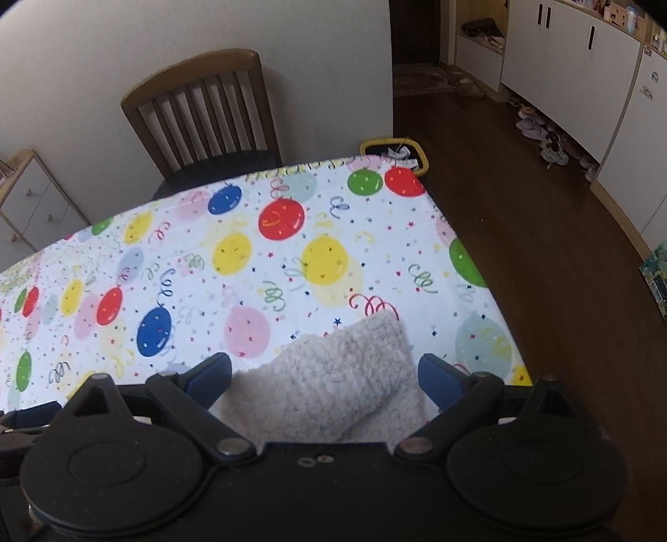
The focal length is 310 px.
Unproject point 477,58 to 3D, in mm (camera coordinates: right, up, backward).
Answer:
(1147, 1737, -1710)

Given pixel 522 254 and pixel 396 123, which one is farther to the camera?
pixel 396 123

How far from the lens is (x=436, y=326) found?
210mm

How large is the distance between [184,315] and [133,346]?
0.189 feet

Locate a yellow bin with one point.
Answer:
[396, 154]

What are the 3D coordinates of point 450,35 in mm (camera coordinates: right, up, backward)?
(1010, 2050, -1781)

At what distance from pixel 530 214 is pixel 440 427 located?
1.49m

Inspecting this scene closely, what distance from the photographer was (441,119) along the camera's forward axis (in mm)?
1642

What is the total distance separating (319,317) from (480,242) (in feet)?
3.69

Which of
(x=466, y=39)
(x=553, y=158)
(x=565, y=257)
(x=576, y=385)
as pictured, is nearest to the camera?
(x=576, y=385)

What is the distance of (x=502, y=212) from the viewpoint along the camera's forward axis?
121.3 cm

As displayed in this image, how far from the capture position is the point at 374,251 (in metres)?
0.25

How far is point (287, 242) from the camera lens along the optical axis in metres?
0.27

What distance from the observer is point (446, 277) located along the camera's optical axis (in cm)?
22.9

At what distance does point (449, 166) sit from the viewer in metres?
1.40

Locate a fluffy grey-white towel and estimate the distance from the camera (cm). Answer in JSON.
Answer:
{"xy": [329, 383], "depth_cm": 15.3}

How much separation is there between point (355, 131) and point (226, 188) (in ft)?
2.83

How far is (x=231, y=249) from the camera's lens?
0.27 meters

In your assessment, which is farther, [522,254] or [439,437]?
[522,254]
